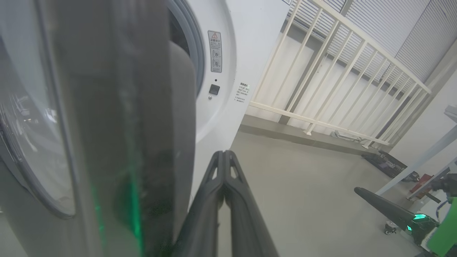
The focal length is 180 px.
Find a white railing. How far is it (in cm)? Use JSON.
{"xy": [368, 115], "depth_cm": 173.0}
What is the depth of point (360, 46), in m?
1.24
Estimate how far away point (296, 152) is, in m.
1.35
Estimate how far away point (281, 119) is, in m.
1.64
